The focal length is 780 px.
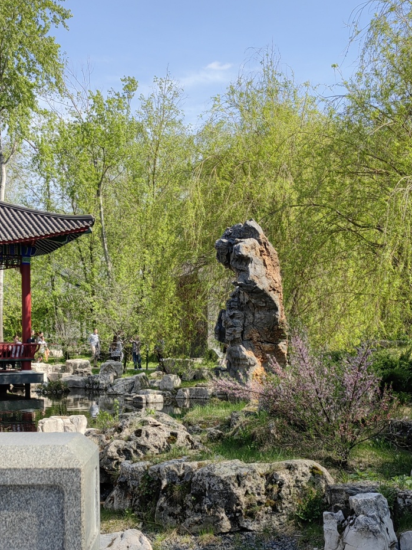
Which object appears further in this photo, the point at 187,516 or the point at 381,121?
the point at 381,121

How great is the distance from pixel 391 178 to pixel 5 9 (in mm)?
16282

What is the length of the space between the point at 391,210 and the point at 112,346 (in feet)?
44.9

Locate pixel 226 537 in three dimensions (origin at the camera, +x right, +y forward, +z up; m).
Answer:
(0.16, 5.88, -2.05)

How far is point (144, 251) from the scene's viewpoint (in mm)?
22555

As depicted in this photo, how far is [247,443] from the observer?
7860 mm

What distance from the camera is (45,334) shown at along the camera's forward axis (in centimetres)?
2922

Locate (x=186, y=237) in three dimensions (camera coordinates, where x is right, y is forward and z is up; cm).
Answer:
(-47, 1902, 87)

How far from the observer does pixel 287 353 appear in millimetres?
11128

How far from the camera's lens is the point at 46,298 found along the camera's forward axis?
28999 millimetres

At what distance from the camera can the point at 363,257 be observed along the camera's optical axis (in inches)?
455

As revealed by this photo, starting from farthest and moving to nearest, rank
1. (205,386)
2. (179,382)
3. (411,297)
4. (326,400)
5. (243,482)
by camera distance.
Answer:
(179,382)
(205,386)
(411,297)
(326,400)
(243,482)

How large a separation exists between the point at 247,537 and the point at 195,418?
11.5 feet

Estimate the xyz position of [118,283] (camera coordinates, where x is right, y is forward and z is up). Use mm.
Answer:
(-2386, 21274, -255)

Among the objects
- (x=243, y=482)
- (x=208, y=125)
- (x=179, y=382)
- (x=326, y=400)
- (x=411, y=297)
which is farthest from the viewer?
(x=208, y=125)

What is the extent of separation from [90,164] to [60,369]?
704 cm

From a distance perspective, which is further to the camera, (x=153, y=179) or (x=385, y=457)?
(x=153, y=179)

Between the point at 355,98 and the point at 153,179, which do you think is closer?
the point at 355,98

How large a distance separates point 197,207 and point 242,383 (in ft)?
29.2

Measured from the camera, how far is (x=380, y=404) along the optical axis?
740 cm

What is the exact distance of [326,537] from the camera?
506 centimetres

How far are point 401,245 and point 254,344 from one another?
2417 mm

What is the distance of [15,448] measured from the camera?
4.38 feet
